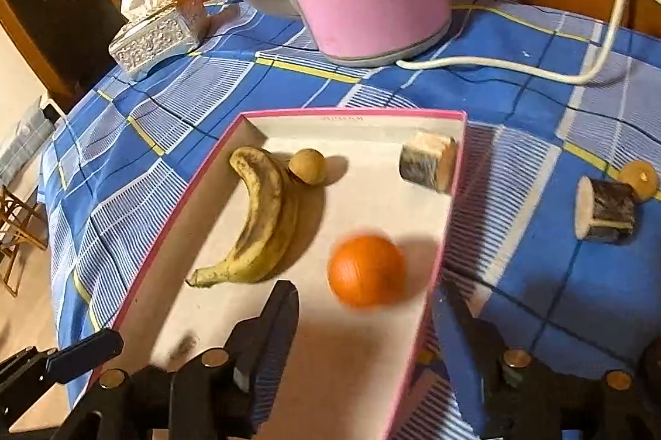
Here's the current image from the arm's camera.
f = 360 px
Input: In terms of distance to the camera, which is greater: the small orange fruit at <367, 266> or the small tan fruit at <306, 166>?
Output: The small tan fruit.
Input: How wide must the gripper open to fit around the small orange fruit at <367, 266>?
Output: Roughly 3.7cm.
Input: How far from the small tan fruit at <306, 166> is the small orange fruit at <367, 266>?
Output: Roughly 9.7cm.
